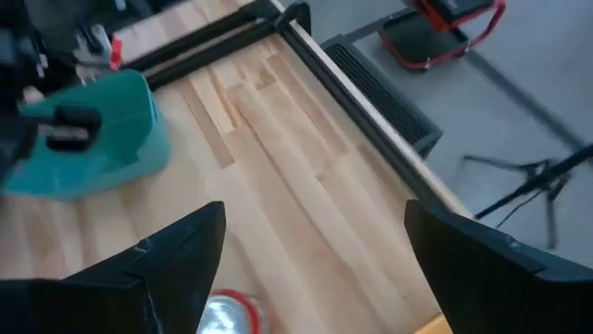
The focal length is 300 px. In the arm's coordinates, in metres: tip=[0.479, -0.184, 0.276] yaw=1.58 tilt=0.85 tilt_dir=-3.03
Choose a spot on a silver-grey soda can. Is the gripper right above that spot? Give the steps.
Silver-grey soda can: pixel (233, 315)
Spot straight below the gripper: (330, 292)
Error right in the image ≈ -0.080 m
Error up in the image ≈ -0.029 m
Image right, in the arm's axes = (cos(yaw), sin(yaw)) = (cos(1.58), sin(1.58)) = (-0.009, 1.000)
Image up, in the arm's axes = (-sin(yaw), cos(yaw)) = (-1.000, -0.009)
Move = error right * image right + error up * image up = -0.080 * (-0.009, 1.000) + (-0.029) * (-1.000, -0.009) = (0.030, -0.080) m
Goal = tip + move = (0.479, -0.184) + (0.030, -0.080) = (0.509, -0.264) m
Distance to move = sqrt(0.030^2 + (-0.080)^2) = 0.085 m
Lined up (within 0.02 m)? 0.085 >= 0.02, so no
